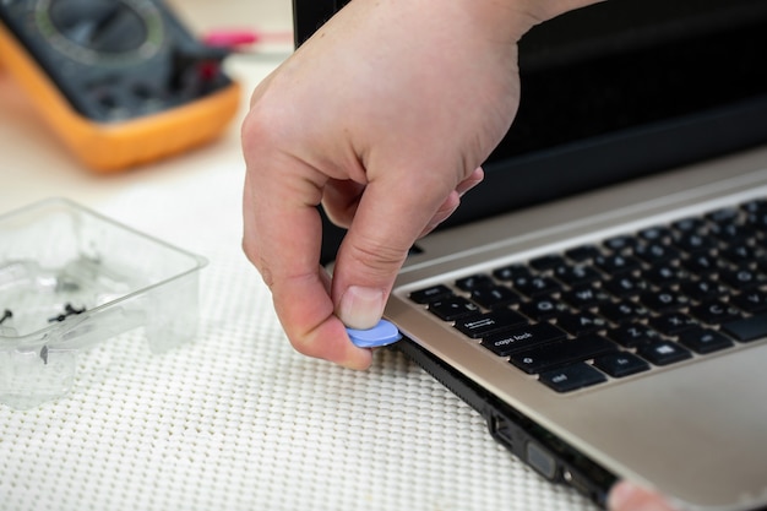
[INFO] lens-to-black keyboard key near <561, 353> distance (mm): 513
[INFO] estimated 3D distance, the spot at <368, 37> to the black keyboard key near <561, 353> (mm): 132
[INFO] farther of the spot at <718, 91> and the spot at <368, 37>: spot at <718, 91>
[INFO] the spot at <626, 348> camera range (mm): 521
[INFO] the spot at <433, 305> depth from viewpoint (mm): 542
[INFO] the spot at <626, 348> to the spot at <433, 305> dist (mm): 73
